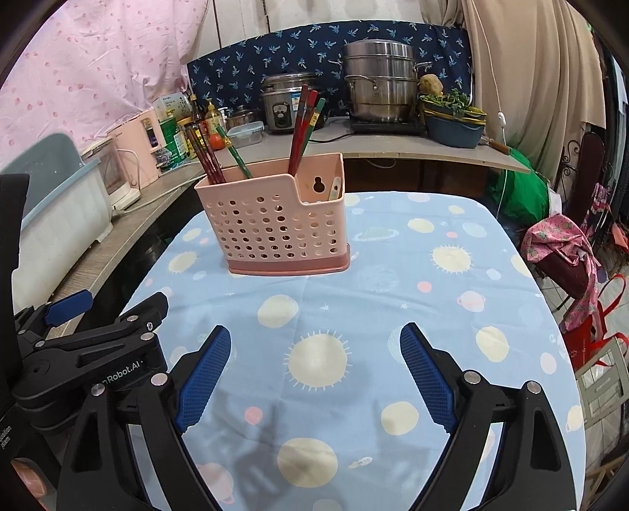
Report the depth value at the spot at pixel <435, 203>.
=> 0.440 meters
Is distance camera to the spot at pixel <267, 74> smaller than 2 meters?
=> Yep
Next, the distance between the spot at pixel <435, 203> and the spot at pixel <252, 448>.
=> 0.498 meters
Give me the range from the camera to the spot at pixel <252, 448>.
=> 0.174 meters
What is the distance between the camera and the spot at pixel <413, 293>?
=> 0.282 meters
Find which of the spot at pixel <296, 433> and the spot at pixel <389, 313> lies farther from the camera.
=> The spot at pixel <389, 313>
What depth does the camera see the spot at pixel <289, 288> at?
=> 0.320 meters
